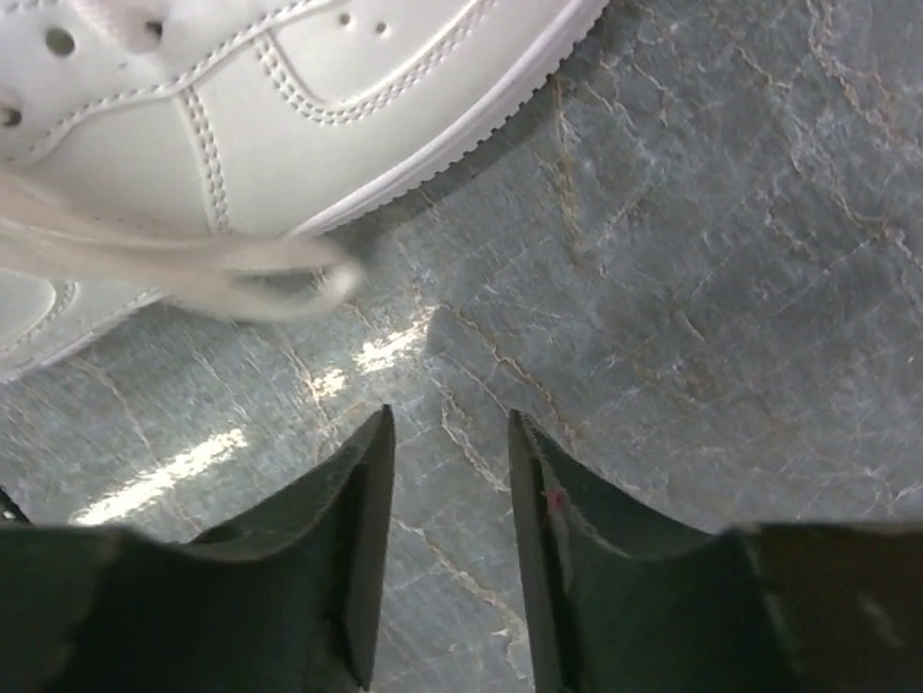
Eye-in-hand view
- What's the along-axis gap between the gripper tips and the sneaker seen at 188,140, in cm? Roughly is fine.
- 2 cm
- Left/right offset of the sneaker seen at 188,140 with respect to the end effector, in cm? Roughly is fine.
- left by 5 cm
